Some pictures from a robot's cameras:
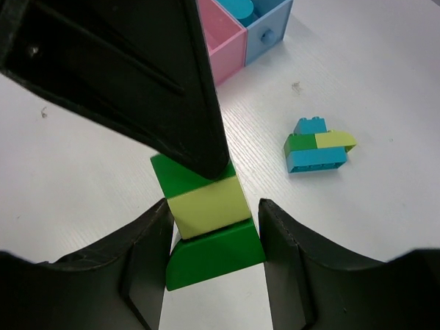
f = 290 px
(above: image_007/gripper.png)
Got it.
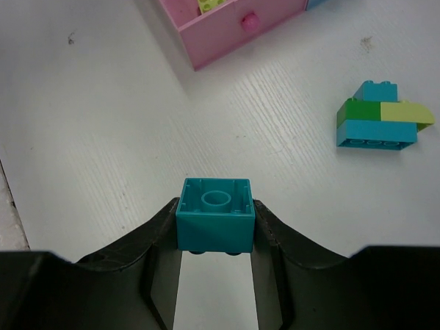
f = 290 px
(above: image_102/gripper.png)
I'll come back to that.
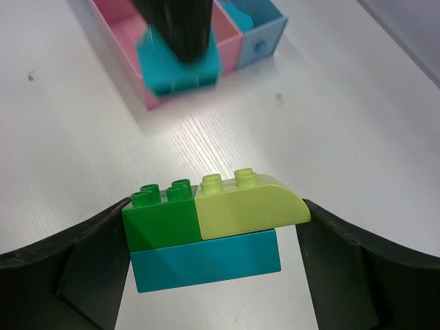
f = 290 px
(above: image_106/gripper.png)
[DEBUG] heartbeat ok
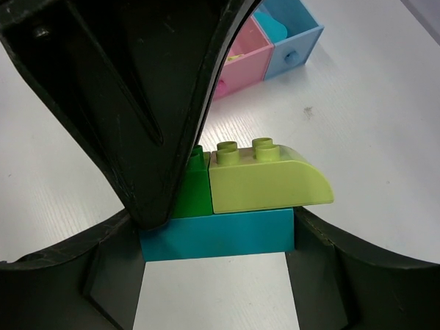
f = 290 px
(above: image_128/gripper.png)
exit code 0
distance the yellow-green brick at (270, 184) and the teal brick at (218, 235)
3 cm
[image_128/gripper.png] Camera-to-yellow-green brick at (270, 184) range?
12 cm
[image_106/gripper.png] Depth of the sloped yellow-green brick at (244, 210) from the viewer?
12 cm
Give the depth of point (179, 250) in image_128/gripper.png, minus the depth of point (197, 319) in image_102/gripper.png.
-16 cm
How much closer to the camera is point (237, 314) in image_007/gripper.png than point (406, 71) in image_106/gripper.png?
16 cm
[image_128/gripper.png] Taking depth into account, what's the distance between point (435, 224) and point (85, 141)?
43 cm
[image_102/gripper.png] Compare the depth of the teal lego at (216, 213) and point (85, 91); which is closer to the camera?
the teal lego at (216, 213)
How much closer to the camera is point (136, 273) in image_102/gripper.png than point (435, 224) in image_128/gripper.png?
30 cm
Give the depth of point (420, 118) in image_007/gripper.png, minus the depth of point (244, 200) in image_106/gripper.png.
26 cm
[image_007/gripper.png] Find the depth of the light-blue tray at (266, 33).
37 cm
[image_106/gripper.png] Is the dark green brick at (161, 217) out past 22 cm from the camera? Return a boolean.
false
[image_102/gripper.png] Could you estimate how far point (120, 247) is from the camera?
8 cm
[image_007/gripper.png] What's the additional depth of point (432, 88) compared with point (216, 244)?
27 cm
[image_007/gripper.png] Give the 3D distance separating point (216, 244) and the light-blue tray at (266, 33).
33 cm
